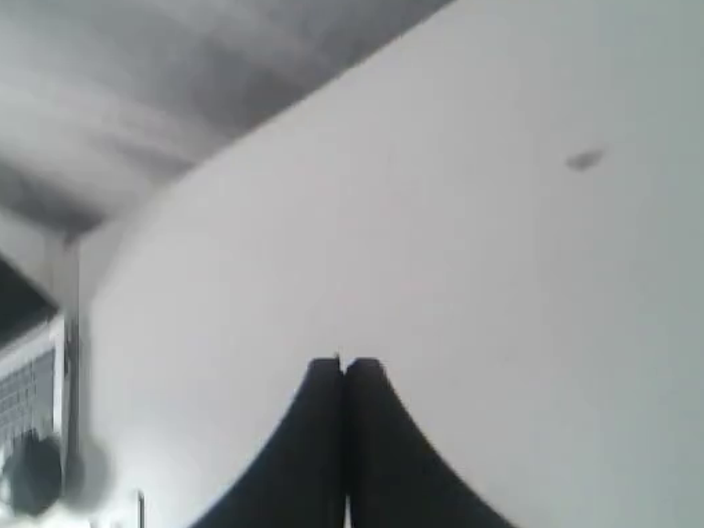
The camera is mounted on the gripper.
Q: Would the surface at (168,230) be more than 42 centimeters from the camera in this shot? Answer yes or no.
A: yes
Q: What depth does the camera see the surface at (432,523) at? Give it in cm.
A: 7.1
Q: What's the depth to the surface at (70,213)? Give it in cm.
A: 83.7
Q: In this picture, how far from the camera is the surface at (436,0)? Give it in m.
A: 0.596
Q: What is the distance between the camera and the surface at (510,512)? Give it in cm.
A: 42.0
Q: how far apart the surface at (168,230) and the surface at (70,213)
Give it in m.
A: 0.186
